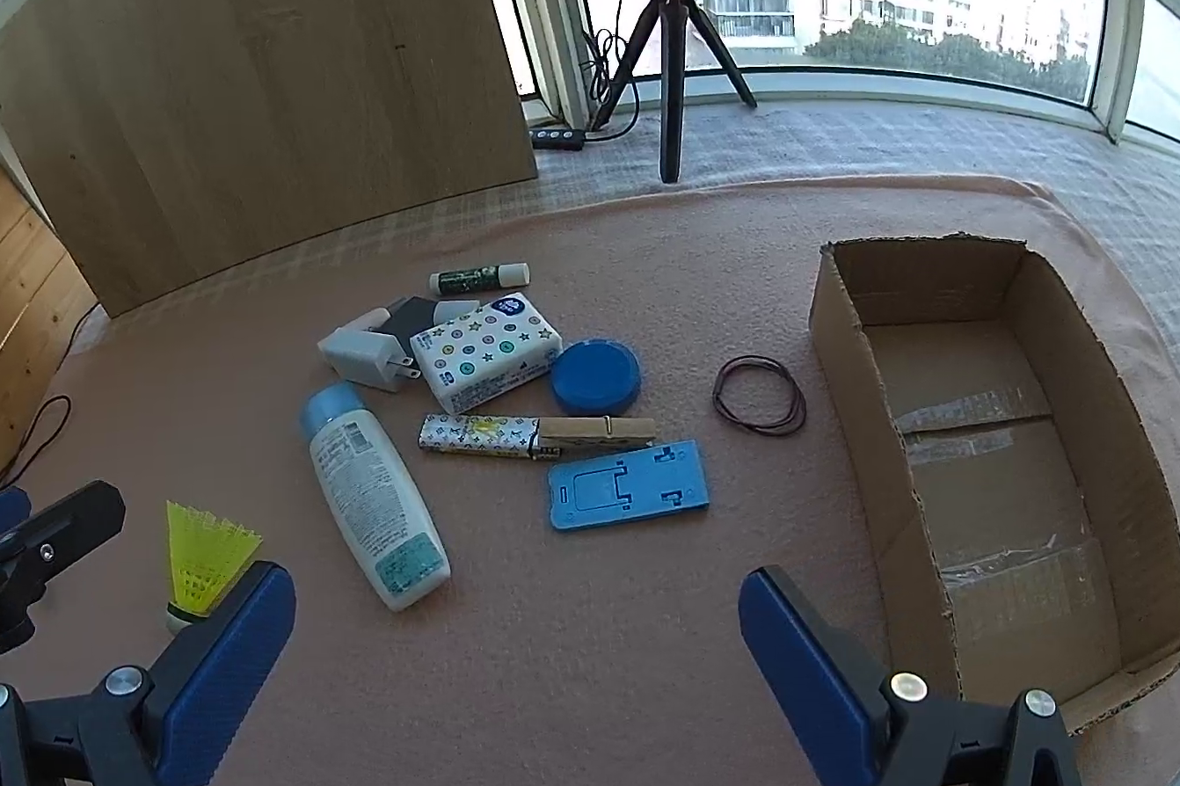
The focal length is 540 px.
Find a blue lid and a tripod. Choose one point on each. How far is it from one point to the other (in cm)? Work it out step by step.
Blue lid: at (597, 375), depth ~ 29.3 cm
Tripod: at (670, 6), depth ~ 34.1 cm
Offset in the image plane ~ 32.5 cm
Depth offset = 34.1 - 29.3 = 4.8 cm
Total distance = sqrt(offset in the image plane**2 + depth offset**2) = sqrt(32.5**2 + 4.8**2) = 32.9 cm
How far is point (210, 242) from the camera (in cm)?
48.6
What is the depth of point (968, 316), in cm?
25.3
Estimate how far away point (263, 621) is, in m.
0.091
